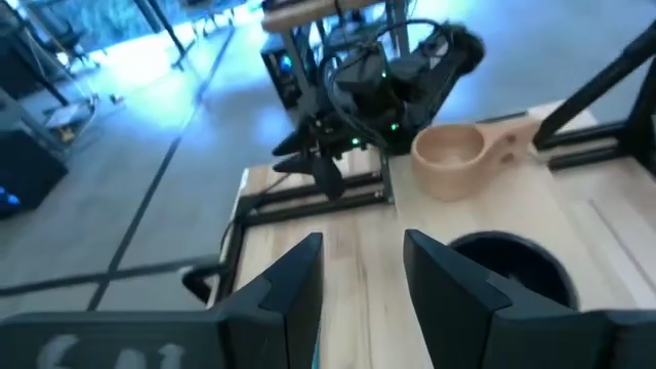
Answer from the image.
### If the image were mistakenly rotated 180 degrees, which side of centre would the wooden cup land on, left or right?
left

### Which side of the photo is the wooden cup on, left or right?
right

